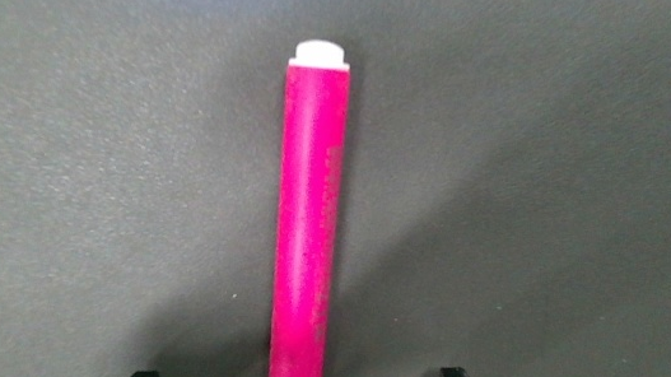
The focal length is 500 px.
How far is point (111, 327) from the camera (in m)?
0.147
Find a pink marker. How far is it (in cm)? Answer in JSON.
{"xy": [317, 89], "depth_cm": 12.1}
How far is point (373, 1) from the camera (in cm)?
12.9
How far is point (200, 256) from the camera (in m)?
0.143
